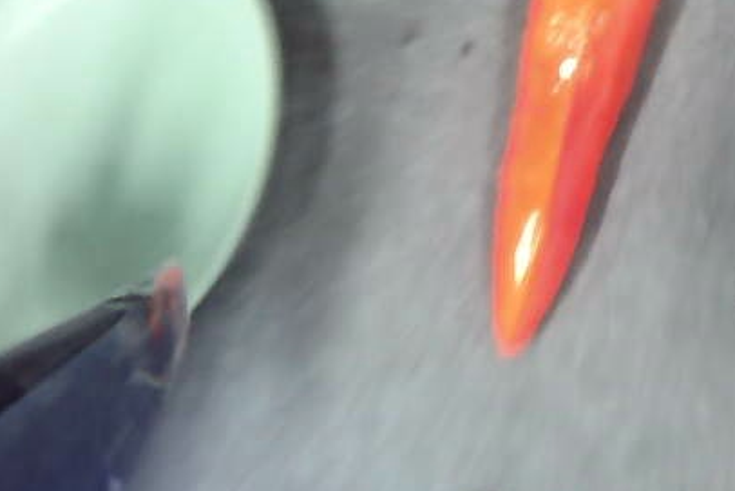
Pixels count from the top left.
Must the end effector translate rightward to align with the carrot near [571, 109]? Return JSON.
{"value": true}
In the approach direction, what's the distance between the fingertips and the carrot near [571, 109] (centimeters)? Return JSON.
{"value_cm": 12.0}
